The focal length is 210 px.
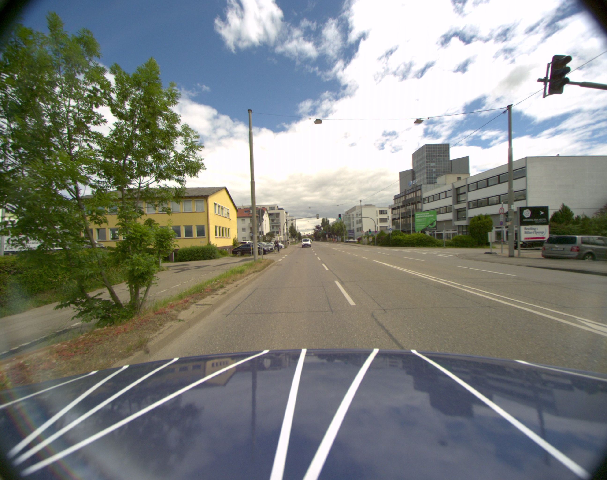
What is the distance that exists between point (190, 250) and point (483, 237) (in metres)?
37.4

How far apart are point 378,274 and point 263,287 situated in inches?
200

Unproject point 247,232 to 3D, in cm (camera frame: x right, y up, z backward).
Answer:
(-1700, 303, -6304)

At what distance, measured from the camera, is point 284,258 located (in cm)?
2070

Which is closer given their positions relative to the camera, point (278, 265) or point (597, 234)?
point (278, 265)

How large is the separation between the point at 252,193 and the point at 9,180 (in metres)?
11.8

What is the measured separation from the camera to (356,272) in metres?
10.2

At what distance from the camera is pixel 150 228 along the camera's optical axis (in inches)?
184

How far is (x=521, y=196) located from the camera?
39464 mm

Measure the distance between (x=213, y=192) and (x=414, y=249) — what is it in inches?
1083

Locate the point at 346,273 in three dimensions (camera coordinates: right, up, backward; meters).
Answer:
(2.01, -1.49, -10.24)

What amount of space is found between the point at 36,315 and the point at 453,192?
60094 mm

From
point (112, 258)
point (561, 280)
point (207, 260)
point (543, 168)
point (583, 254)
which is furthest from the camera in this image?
point (543, 168)

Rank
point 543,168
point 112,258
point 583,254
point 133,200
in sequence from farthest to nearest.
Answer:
point 543,168 > point 583,254 > point 133,200 > point 112,258

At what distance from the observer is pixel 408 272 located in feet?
32.5

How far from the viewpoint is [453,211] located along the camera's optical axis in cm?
4776

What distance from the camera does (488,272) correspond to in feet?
31.7

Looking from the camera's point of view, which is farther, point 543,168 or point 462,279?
point 543,168

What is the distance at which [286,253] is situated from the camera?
27.4 m

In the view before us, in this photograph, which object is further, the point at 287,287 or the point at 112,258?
the point at 287,287

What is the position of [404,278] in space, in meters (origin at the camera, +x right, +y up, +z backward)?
(3.97, -1.42, -8.45)

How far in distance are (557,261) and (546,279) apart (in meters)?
6.55

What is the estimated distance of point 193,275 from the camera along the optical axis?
13716 millimetres
